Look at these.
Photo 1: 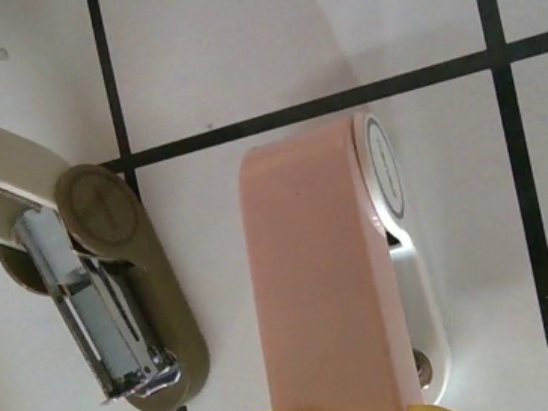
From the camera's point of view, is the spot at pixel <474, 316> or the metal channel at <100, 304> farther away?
The metal channel at <100, 304> lies farther out.
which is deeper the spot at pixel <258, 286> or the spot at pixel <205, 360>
The spot at pixel <205, 360>, I'd say.
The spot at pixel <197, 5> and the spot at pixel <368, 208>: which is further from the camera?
Farther: the spot at pixel <197, 5>
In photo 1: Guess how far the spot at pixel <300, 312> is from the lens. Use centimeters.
I'd estimate 10.2 centimetres.
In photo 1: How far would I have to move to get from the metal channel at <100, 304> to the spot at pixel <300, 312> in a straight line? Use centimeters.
Best guess: 6.8 centimetres.
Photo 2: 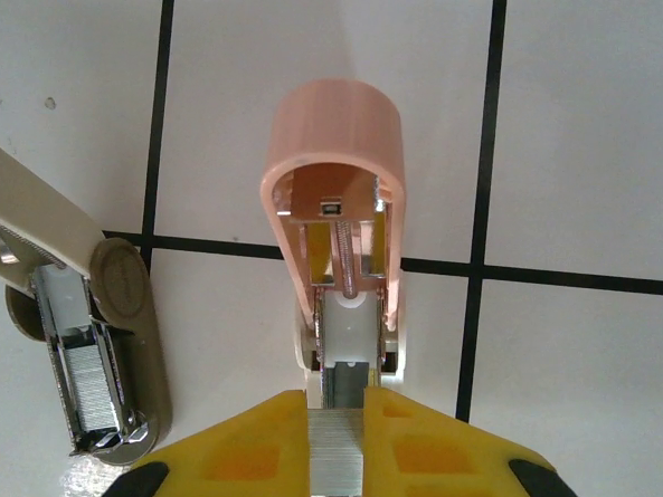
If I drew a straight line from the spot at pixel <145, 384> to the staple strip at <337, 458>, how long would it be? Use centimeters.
6.4 centimetres
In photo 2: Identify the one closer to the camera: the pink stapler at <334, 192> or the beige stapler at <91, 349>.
The pink stapler, by the look of it.
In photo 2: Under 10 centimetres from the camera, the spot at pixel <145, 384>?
No
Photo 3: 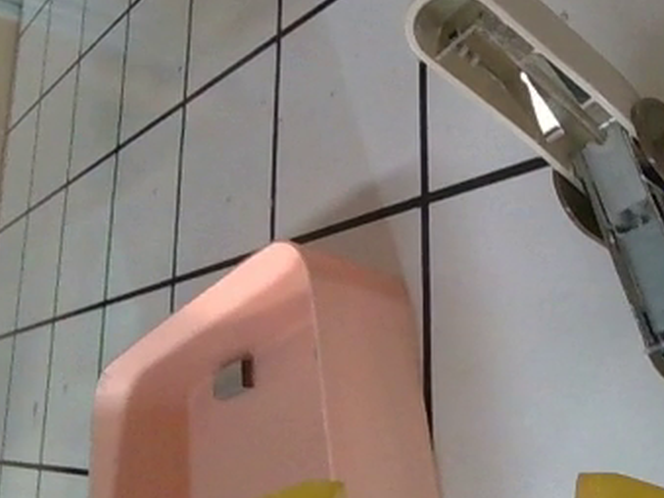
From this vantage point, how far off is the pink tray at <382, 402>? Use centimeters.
About 23.0 centimetres.
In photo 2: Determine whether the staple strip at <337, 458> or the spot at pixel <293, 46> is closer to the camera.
The staple strip at <337, 458> is nearer.
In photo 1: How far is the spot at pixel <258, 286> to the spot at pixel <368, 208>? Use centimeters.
Approximately 2.4 centimetres.
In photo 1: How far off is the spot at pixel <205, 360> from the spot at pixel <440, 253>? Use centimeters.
Roughly 6.9 centimetres in a straight line.
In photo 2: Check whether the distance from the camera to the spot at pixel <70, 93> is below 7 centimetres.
No
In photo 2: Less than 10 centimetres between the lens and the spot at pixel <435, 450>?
Yes
